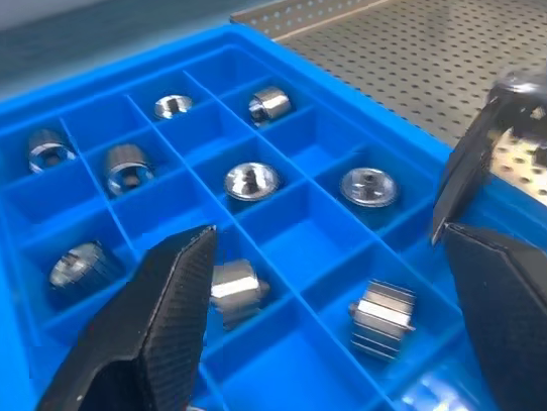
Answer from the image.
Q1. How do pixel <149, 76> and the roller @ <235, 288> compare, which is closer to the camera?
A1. the roller @ <235, 288>

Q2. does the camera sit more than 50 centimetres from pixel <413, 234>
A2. no

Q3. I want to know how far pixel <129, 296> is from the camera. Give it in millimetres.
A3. 71 millimetres

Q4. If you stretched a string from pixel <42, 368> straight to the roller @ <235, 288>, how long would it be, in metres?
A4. 0.086 metres

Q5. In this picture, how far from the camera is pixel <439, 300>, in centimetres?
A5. 18.6 centimetres

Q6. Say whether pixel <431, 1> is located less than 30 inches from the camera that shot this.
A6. yes

